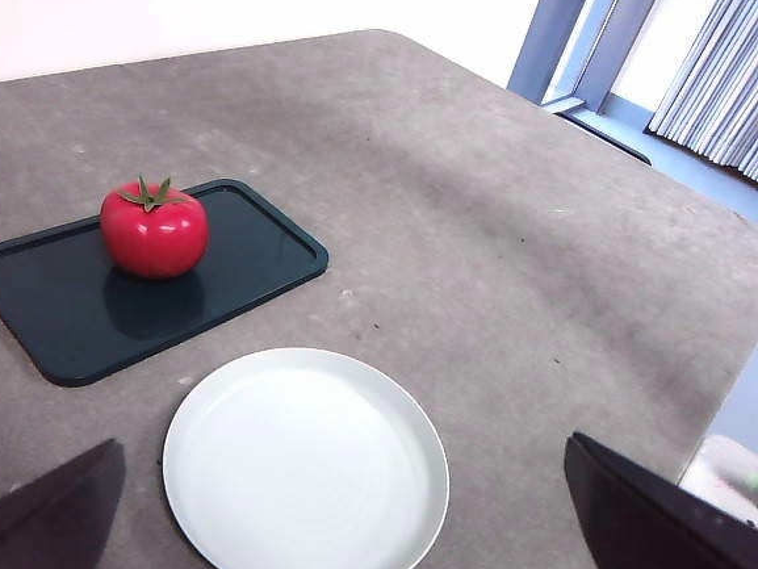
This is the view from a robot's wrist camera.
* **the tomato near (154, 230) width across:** 82 mm
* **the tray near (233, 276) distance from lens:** 528 mm
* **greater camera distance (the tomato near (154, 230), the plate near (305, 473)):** The tomato
